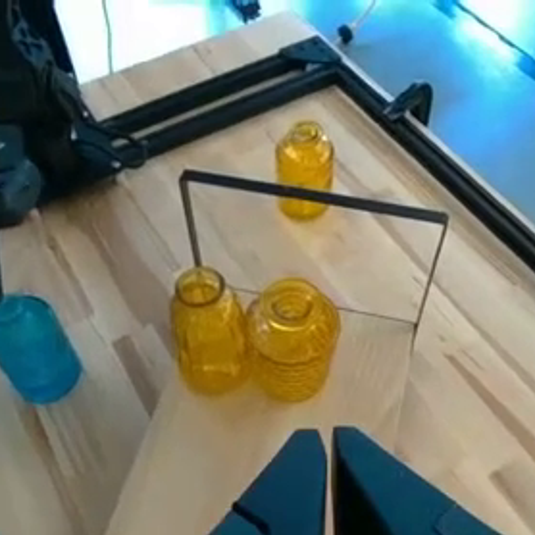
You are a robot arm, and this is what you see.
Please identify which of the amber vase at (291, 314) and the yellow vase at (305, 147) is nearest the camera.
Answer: The nearer one is the amber vase.
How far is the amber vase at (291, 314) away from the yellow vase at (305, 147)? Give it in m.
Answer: approx 0.259 meters
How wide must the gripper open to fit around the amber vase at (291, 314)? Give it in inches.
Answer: Best guess: 2.6 inches.
